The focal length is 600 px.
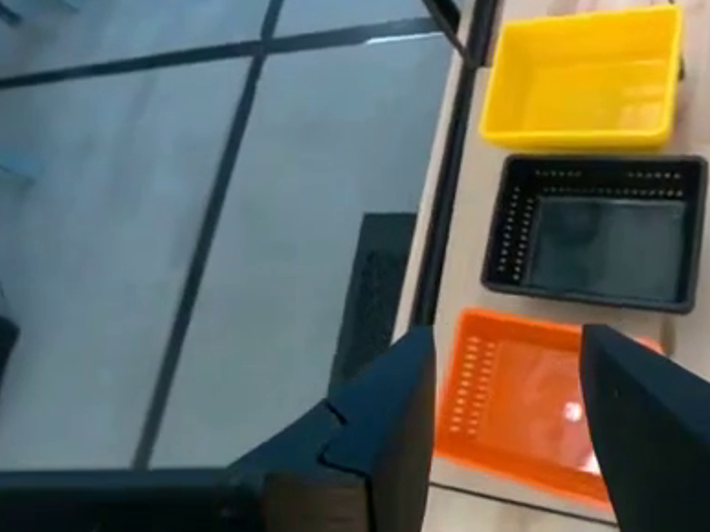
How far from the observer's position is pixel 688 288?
38.2 centimetres

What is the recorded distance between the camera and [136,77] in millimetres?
2835

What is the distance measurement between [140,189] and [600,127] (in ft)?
7.604

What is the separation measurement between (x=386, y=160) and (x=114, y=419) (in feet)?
4.298

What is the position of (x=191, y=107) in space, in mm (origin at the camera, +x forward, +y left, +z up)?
(2532, 649, 648)

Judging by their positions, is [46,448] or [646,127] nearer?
[646,127]

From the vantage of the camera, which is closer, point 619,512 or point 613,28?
point 619,512

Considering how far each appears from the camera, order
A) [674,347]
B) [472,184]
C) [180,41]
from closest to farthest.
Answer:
[674,347]
[472,184]
[180,41]

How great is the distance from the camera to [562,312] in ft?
1.611

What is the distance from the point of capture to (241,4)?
8.423 feet

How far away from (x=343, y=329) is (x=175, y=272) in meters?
1.409

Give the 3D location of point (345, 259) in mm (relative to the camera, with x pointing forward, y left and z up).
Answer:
(1834, 20, 21)

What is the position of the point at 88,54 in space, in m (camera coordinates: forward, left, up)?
(3.148, 1.297, 1.055)

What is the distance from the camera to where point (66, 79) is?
10.470 feet

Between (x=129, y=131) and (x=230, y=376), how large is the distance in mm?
1341

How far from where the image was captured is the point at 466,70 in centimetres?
65.3

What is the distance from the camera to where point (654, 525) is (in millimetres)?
72

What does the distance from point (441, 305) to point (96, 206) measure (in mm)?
2434

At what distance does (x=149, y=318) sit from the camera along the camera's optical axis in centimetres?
227.4

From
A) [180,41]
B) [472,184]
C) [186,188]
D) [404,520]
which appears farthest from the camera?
[180,41]

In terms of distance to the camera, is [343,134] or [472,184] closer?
[472,184]

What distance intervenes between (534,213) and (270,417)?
146.2 cm

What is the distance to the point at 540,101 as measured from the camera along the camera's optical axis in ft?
1.759
